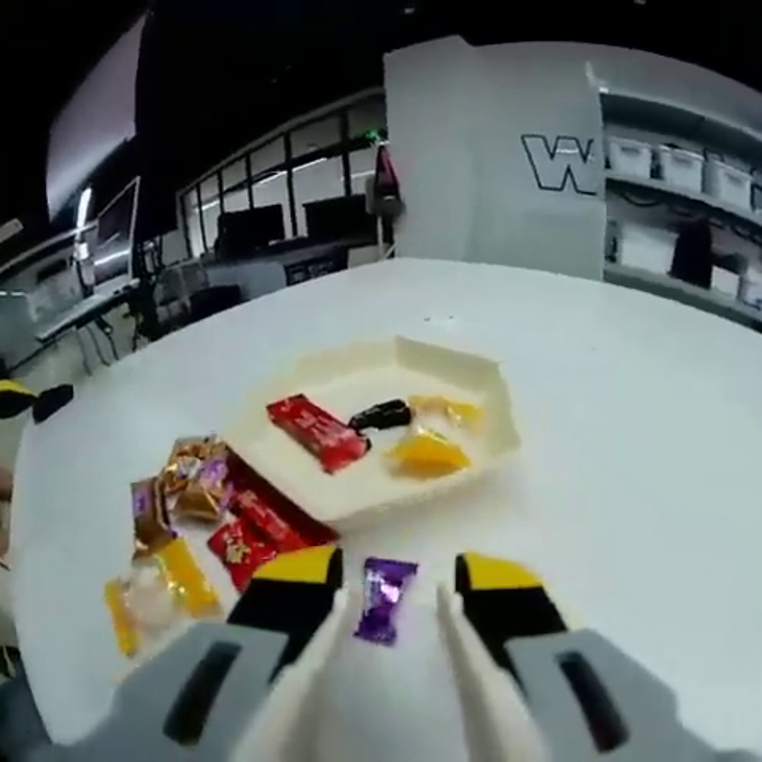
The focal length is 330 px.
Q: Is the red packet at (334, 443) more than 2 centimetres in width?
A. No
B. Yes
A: B
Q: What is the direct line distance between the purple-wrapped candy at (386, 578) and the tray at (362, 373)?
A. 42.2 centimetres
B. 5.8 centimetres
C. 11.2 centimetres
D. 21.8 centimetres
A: D
